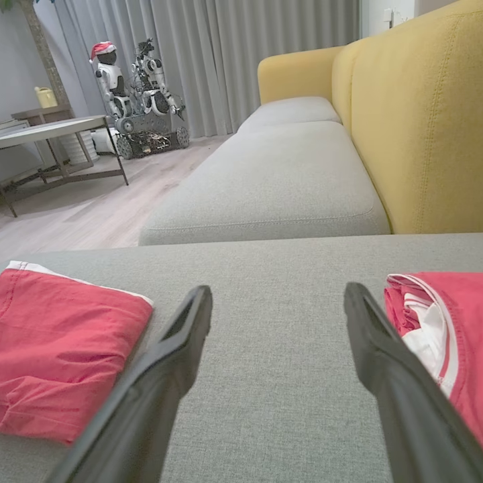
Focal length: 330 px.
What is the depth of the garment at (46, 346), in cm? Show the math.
Real span: about 14.8 cm
Edges: (4, 432), (80, 280)
Span in pixels = sqrt((80 - 4)^2 + (432 - 280)^2) = 170 px
Depth = focal length * real span / span in pixels = 330 * 14.8 / 170 = 28.7 cm
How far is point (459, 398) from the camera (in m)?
0.22
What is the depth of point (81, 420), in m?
0.24
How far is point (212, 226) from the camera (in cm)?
69.9
